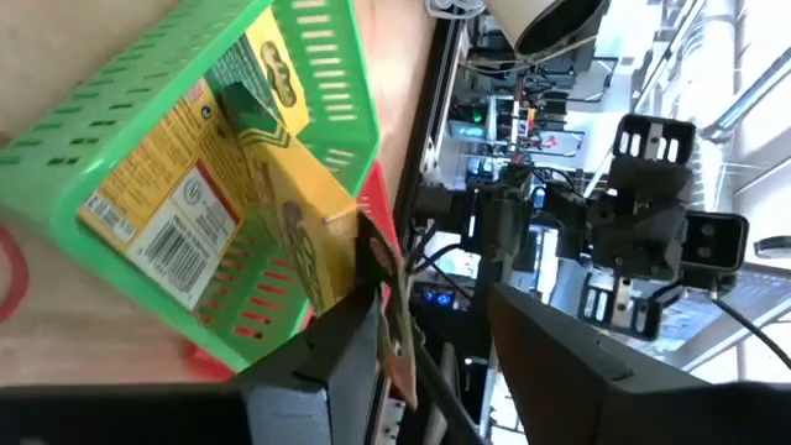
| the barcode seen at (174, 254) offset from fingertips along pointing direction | 3.6 centimetres |
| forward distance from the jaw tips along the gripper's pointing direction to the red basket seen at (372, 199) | 16.3 centimetres |
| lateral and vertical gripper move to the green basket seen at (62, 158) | 8.9 centimetres to the left and 3.9 centimetres up |
